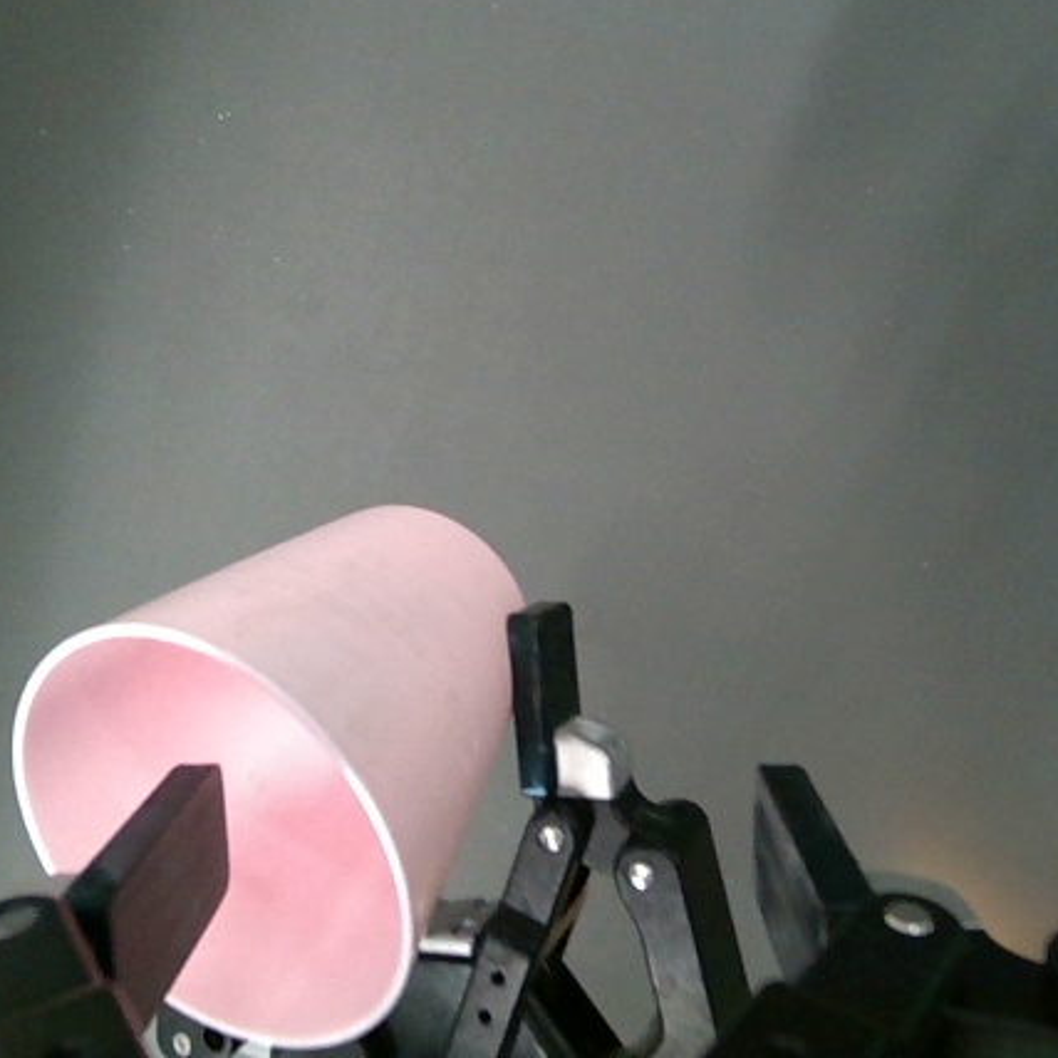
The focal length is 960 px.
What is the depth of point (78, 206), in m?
0.554
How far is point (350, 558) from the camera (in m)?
0.193
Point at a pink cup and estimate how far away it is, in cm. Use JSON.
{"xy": [333, 667], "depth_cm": 16.1}
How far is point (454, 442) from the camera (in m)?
0.588
